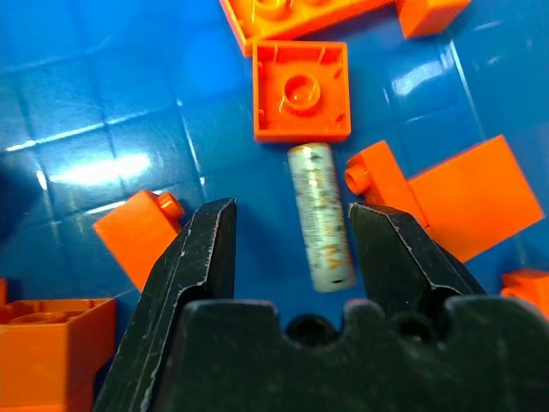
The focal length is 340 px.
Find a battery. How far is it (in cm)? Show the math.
Position in the image: (311, 162)
Endpoints: (307, 144), (335, 290)
Size in the image = sqrt((335 - 307)^2 + (290 - 144)^2) = 149 px
True size: about 4.6 cm
Distance = focal length * true size / size in the image = 340 * 4.6 / 149 = 10.5 cm
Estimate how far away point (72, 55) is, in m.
0.120
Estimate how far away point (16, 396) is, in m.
0.080
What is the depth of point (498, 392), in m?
0.047
